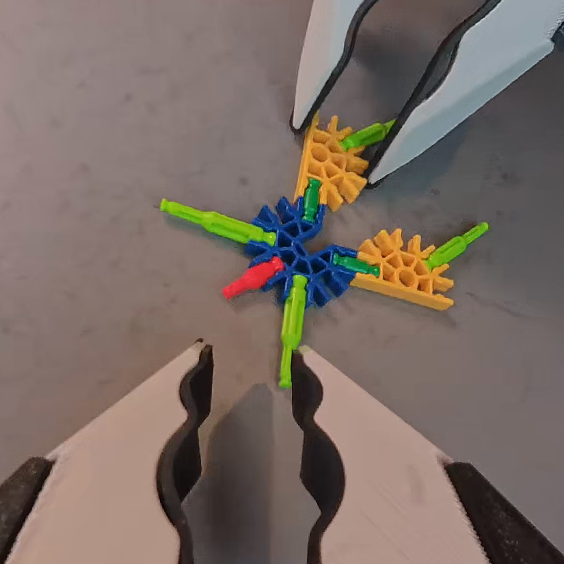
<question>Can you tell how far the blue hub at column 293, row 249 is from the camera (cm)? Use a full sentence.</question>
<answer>The blue hub at column 293, row 249 has a depth from the camera of 18 centimeters.</answer>
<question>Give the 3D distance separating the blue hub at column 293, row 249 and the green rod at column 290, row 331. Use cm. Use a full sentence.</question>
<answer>Measured in 3D, the distance from the blue hub at column 293, row 249 to the green rod at column 290, row 331 is 3 centimeters.</answer>
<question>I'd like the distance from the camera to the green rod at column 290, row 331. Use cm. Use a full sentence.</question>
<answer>Relative to the camera, the green rod at column 290, row 331 sits at a depth of 17 centimeters.</answer>
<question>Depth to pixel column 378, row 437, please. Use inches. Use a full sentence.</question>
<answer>In this image, the depth of pixel column 378, row 437 is roughly 4 inches.</answer>
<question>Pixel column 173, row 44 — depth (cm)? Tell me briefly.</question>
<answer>Pixel column 173, row 44 sits 21 centimeters from the camera.</answer>
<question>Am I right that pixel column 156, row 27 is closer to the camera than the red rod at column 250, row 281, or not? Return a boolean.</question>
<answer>false</answer>
